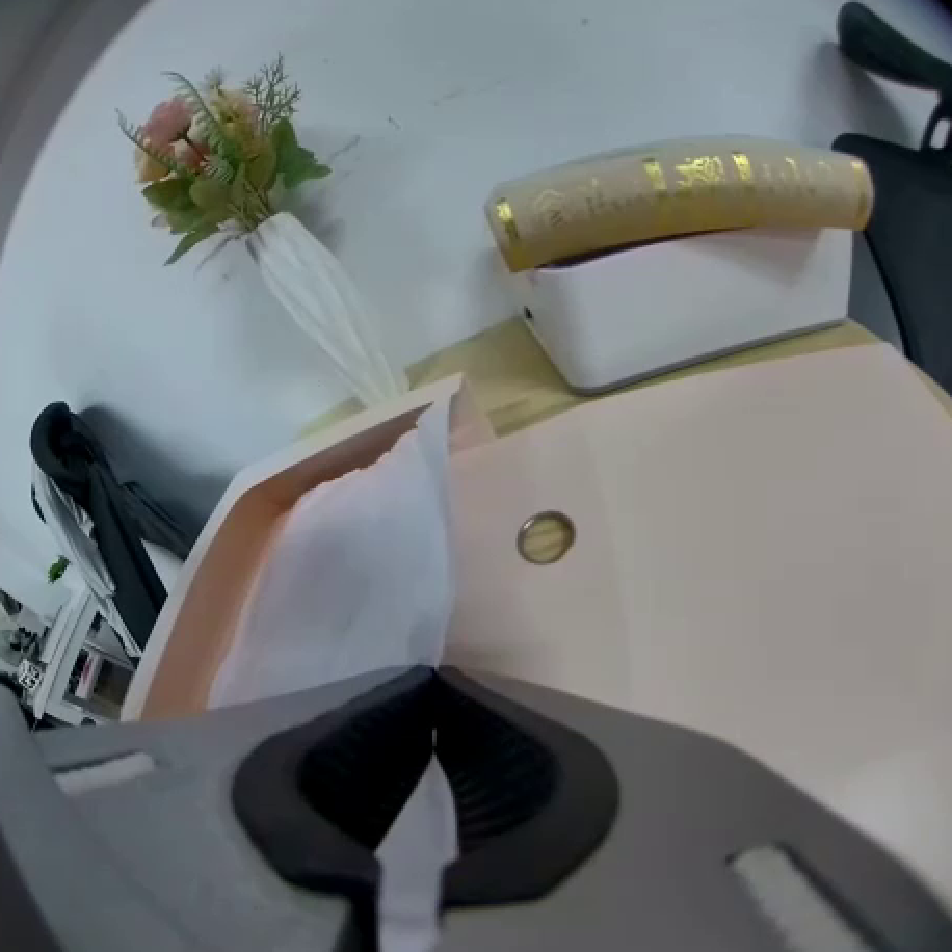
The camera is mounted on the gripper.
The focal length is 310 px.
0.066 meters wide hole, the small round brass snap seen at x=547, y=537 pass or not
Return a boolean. True
